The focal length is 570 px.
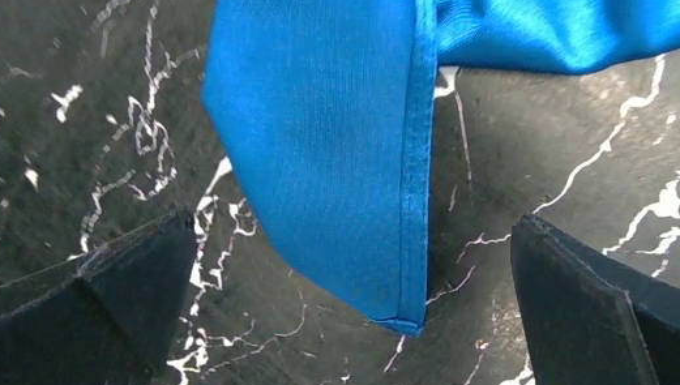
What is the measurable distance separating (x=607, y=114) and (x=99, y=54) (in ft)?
0.608

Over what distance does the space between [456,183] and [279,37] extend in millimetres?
79

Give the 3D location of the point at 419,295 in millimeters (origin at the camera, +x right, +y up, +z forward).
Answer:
(28, -35, 195)

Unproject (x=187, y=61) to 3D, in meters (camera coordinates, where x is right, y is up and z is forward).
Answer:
(-0.056, 0.048, 0.210)

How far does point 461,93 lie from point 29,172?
0.172 meters

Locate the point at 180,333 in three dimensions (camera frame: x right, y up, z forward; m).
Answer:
(-0.063, -0.056, 0.233)

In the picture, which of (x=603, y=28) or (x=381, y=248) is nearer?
(x=603, y=28)

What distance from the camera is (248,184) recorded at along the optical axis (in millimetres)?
186

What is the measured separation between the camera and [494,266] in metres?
0.202

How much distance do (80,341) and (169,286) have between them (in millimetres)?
40

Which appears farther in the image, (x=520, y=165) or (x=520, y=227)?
(x=520, y=165)

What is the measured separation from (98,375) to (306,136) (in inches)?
3.72

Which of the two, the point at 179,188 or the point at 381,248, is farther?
the point at 179,188

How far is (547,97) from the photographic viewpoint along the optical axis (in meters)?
0.186

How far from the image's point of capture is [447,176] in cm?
19.9

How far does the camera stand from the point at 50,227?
23.6 centimetres

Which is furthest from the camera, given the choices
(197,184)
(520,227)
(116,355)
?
(197,184)

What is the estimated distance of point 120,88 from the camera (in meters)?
0.217

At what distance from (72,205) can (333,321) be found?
0.113m

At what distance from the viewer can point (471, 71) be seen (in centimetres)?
19.0

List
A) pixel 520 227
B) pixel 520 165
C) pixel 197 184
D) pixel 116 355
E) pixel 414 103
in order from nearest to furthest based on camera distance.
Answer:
pixel 116 355 < pixel 520 227 < pixel 414 103 < pixel 520 165 < pixel 197 184

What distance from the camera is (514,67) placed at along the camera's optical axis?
0.567 ft

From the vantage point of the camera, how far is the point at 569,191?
191mm
